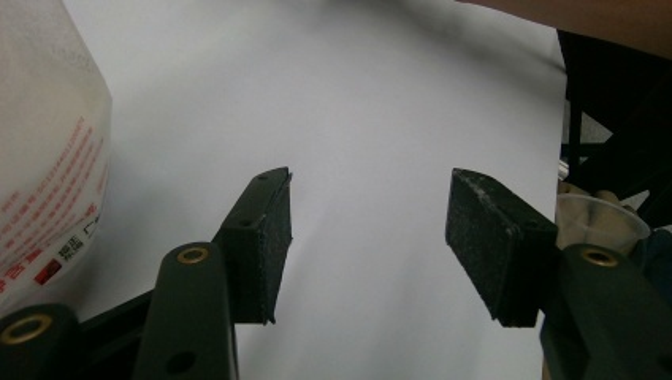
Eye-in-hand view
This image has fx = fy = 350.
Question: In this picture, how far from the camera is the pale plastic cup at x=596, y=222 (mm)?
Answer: 284 millimetres

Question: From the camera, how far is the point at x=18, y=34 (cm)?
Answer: 8.2 centimetres

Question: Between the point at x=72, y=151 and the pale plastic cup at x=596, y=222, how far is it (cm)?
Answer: 34.9 centimetres

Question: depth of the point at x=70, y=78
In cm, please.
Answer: 9.9 centimetres

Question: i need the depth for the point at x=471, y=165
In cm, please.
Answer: 24.2 centimetres

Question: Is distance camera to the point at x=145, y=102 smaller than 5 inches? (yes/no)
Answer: No

